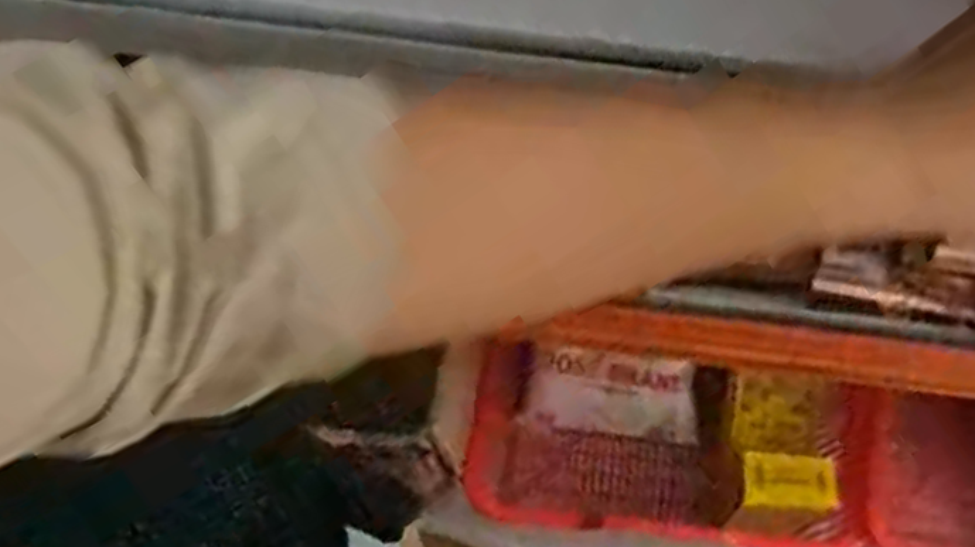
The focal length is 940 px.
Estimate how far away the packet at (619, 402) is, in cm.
80.1
